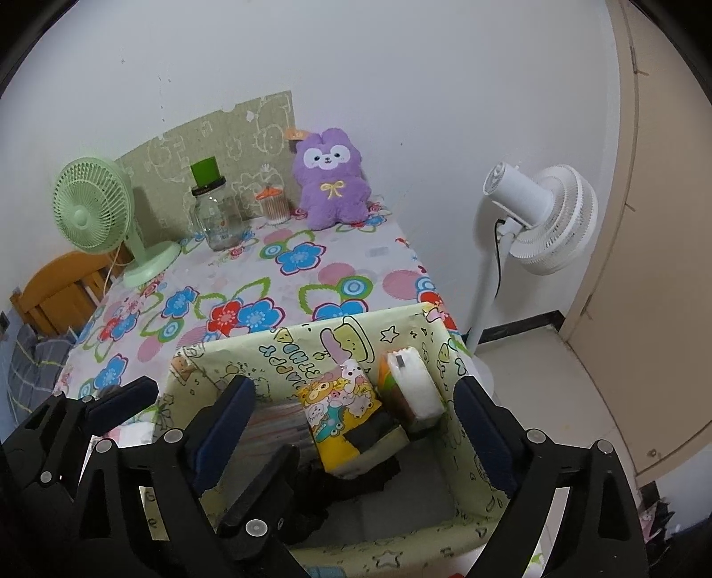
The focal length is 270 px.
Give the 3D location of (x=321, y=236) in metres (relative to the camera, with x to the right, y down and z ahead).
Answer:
(-0.059, -0.124, 0.484)

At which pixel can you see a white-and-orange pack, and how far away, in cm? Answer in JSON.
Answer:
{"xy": [411, 391], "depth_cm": 15.6}

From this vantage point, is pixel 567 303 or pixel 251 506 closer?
pixel 251 506

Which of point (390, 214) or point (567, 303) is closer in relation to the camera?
point (390, 214)

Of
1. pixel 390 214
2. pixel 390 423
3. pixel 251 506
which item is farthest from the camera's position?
pixel 390 214

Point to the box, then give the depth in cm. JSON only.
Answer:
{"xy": [311, 342], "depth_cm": 18.5}

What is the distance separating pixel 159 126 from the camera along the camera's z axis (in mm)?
409

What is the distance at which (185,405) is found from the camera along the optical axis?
161 millimetres

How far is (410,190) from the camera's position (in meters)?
0.63

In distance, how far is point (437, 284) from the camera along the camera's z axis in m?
0.84

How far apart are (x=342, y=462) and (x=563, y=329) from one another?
1.37 meters

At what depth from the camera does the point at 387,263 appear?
395mm

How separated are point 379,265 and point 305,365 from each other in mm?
235

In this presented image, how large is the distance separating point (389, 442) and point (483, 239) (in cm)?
76.3

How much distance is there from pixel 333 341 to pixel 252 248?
1.231ft

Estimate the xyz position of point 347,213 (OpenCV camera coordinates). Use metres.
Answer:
(-0.012, -0.170, 0.488)

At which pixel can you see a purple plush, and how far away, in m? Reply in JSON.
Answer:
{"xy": [331, 177], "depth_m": 0.467}

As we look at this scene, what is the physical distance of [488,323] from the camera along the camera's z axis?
3.419ft

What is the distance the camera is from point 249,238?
52.2cm

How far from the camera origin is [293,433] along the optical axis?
190 millimetres

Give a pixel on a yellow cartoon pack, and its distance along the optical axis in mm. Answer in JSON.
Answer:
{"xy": [340, 415], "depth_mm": 159}
